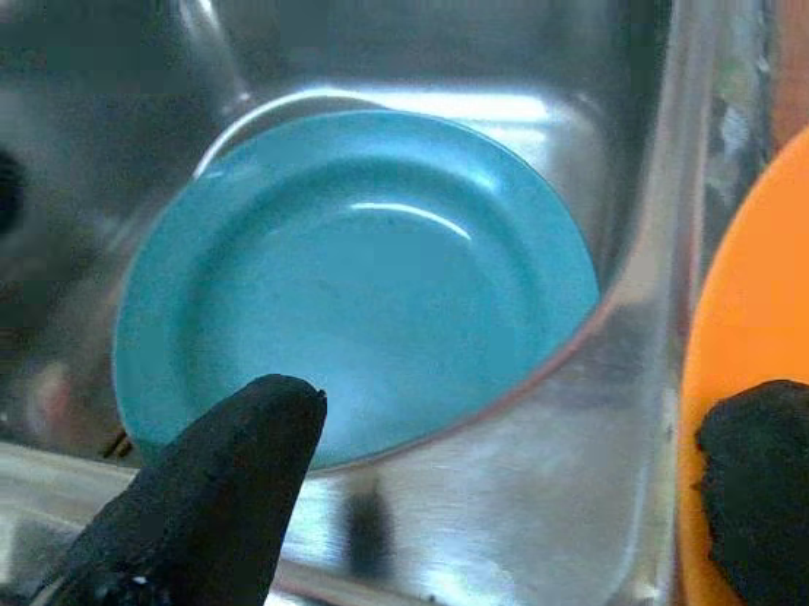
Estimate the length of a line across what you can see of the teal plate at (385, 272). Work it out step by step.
Actual span ≈ 22.0 cm
Opposite edges: (112, 358), (568, 215)
Span in the image = √((568 - 112)² + (358 - 215)²) = 478 px
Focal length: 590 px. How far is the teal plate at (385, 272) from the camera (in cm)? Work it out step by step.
Distance from the camera = focal length × actual span / span in the image = 590 × 22.0 / 478 = 27.2 cm
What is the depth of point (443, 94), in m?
0.407
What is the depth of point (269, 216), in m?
0.313
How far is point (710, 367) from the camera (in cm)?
10.6
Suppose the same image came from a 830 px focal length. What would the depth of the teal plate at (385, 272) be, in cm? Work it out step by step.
Distance from the camera = focal length × actual span / span in the image = 830 × 22.0 / 478 = 38.2 cm
